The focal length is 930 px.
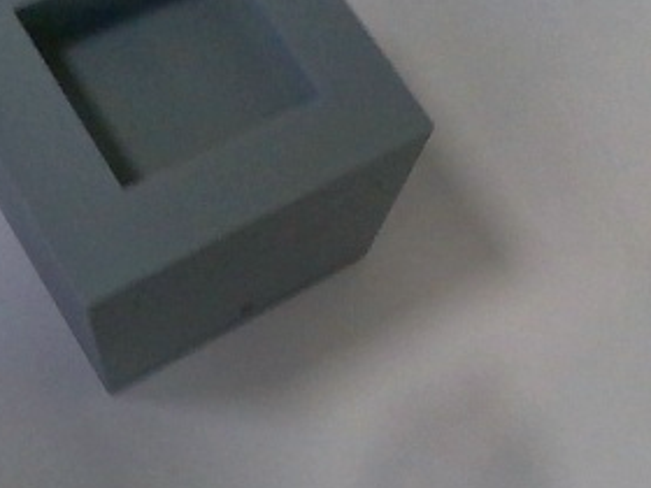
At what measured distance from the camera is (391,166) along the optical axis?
22.9 cm

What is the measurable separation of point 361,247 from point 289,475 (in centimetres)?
7.2

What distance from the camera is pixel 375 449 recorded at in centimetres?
27.2

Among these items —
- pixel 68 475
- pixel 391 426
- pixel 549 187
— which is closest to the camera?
pixel 68 475

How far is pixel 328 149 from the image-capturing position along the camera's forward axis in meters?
0.21

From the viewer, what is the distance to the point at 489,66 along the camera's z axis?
34.0cm

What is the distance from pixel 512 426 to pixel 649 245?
8.7 cm

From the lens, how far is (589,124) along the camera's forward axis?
1.108ft

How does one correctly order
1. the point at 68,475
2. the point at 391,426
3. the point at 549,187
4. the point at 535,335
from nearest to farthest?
the point at 68,475 < the point at 391,426 < the point at 535,335 < the point at 549,187

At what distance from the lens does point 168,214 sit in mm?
199

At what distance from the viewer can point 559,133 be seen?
33.4cm

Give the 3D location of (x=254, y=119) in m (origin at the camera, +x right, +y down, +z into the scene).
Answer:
(-0.017, -0.029, 0.224)

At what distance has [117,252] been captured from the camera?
194 millimetres

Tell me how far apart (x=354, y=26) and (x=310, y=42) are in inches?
0.51

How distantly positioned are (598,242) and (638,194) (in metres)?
0.03

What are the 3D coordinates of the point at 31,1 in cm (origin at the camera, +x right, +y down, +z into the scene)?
(-6.6, -5.4, 21.3)

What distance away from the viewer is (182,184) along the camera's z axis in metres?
0.20

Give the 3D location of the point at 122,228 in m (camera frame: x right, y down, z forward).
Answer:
(-0.043, -0.003, 0.196)

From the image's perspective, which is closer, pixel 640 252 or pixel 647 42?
pixel 640 252

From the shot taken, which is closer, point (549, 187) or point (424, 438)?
point (424, 438)

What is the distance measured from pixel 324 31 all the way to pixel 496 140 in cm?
11.8

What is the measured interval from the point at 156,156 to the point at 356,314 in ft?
0.32

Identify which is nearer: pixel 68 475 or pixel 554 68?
pixel 68 475
